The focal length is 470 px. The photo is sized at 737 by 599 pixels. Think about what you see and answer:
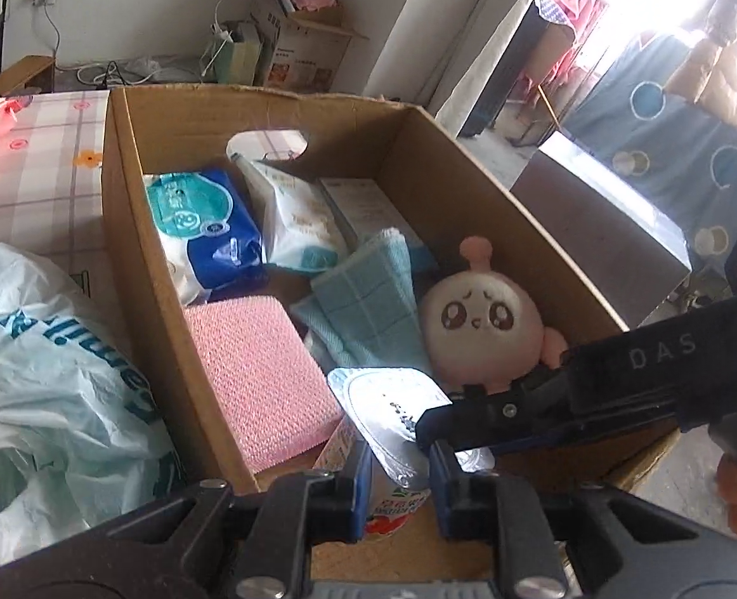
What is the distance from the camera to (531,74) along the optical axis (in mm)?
1904

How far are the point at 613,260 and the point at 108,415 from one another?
129.3 cm

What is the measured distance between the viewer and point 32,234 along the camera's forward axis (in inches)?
12.15

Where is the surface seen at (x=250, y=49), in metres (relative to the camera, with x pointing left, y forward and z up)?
(0.433, 1.490, 0.899)

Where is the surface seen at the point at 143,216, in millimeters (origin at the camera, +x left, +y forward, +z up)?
(106, 203, 40)

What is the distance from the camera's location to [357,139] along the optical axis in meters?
0.441

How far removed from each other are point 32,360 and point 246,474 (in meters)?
0.091

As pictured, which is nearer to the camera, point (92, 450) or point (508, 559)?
point (508, 559)

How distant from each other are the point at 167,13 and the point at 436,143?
168.4 centimetres

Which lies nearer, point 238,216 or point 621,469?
point 621,469

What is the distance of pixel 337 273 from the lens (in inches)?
13.67

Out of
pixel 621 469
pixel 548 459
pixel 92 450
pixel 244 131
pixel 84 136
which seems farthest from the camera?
pixel 84 136

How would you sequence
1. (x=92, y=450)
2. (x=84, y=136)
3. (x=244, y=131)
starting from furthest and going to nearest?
(x=84, y=136), (x=244, y=131), (x=92, y=450)

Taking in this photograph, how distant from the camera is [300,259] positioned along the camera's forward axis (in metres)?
0.340

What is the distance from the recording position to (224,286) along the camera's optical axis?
30.1 centimetres

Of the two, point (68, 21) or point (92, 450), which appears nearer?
point (92, 450)

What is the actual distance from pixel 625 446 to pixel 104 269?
404 millimetres

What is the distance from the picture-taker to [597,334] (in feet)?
1.056

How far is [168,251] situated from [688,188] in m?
2.226

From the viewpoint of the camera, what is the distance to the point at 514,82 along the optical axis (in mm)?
1889

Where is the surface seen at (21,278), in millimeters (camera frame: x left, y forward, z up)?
(165, 179, 14)

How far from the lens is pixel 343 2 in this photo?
1591 millimetres

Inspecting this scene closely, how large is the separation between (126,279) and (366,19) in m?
1.627
